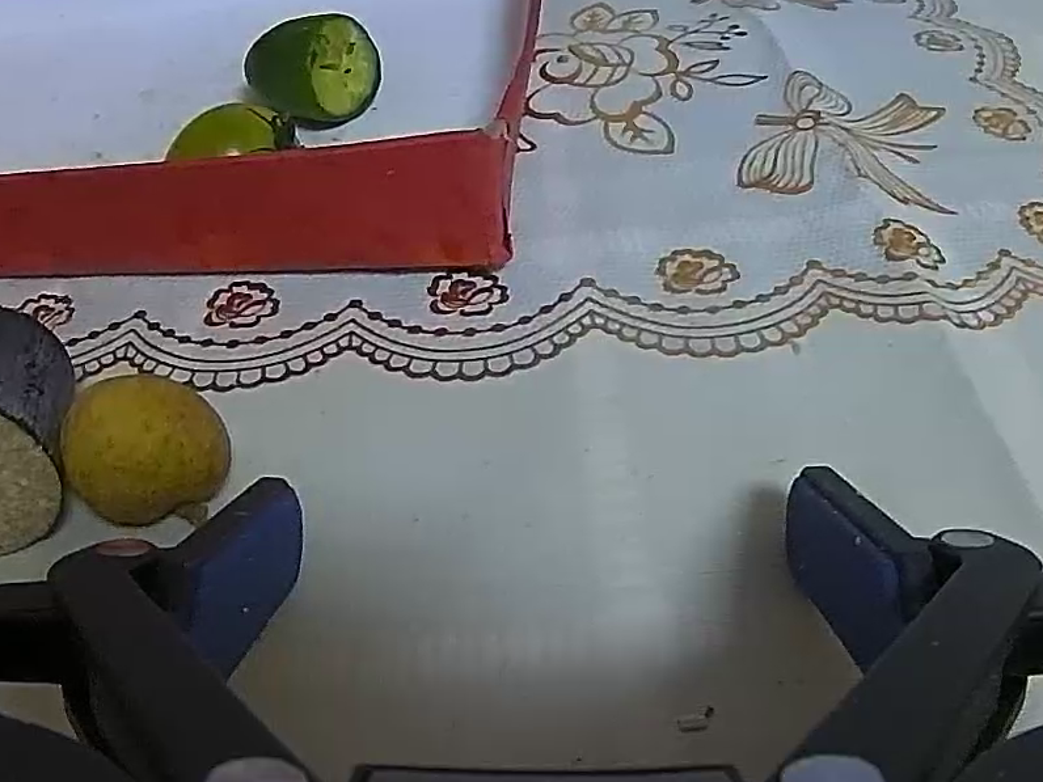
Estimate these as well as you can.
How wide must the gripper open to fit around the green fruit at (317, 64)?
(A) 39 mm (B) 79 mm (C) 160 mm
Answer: (A)
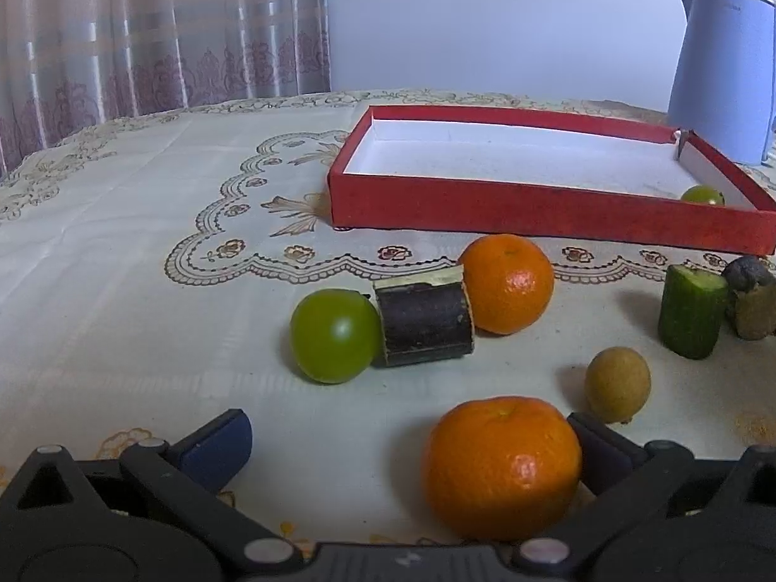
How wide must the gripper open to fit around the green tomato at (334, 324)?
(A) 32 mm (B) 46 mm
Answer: (A)
